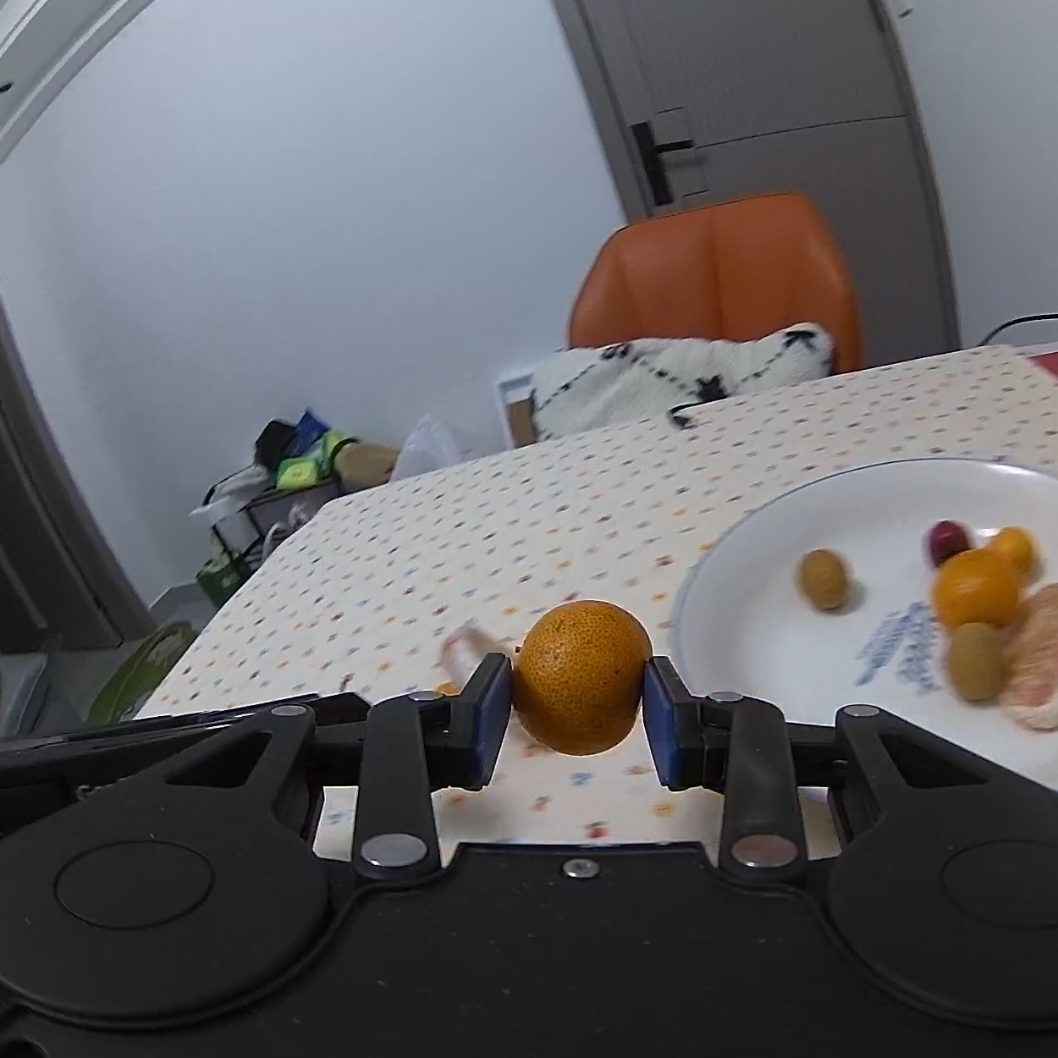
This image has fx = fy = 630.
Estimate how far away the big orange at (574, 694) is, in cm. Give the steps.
Real span ≈ 3.6 cm
Opposite edges: (561, 752), (597, 601)
Span in the image = sqrt((597 - 561)^2 + (752 - 601)^2) = 155 px
Depth = focal length * real span / span in the image = 630 * 3.6 / 155 = 14.6 cm
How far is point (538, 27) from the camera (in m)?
1.32
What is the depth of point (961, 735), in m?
0.19
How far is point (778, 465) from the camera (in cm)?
41.3
